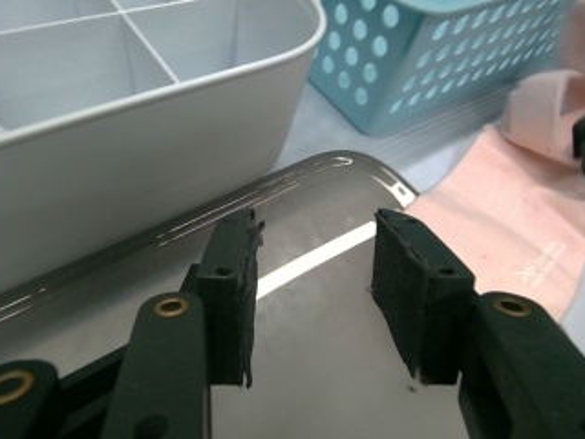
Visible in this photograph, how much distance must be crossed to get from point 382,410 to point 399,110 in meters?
0.157

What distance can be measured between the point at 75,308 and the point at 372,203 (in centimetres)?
14.1

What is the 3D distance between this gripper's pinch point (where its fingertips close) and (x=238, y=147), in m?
0.064

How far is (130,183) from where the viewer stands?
0.134 metres

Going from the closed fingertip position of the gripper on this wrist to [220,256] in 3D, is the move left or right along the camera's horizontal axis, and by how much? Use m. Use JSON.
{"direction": "left", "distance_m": 0.020}

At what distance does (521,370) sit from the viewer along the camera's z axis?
0.184 feet

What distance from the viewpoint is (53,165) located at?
0.106 m

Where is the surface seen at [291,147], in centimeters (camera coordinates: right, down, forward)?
(-0.1, -4.0, 21.7)

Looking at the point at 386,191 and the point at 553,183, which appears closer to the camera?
the point at 386,191

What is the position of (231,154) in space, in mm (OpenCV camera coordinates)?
(-25, -26, 159)

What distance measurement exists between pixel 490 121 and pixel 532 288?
12.7 cm

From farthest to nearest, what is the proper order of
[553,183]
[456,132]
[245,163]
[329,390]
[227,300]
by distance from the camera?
[456,132] → [553,183] → [245,163] → [329,390] → [227,300]

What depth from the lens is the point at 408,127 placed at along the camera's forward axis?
24.8 cm

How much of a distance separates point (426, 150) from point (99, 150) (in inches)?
7.37

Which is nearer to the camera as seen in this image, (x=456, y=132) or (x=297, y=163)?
(x=297, y=163)

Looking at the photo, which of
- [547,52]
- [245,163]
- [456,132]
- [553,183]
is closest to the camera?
[245,163]

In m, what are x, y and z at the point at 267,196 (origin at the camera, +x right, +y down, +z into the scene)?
(-0.012, -0.011, 0.191)

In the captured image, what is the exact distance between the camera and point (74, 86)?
0.573 feet

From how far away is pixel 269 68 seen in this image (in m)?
0.131

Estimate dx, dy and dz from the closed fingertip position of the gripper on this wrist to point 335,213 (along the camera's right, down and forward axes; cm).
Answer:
(1.5, -1.0, 8.1)

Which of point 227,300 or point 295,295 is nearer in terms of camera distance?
point 227,300

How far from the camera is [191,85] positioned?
0.378 feet

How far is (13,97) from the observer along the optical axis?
16.0cm

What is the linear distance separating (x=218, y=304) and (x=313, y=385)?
9.2cm

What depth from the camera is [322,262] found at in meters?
0.179

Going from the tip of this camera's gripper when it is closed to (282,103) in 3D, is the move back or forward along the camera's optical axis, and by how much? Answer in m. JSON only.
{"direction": "forward", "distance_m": 0.042}
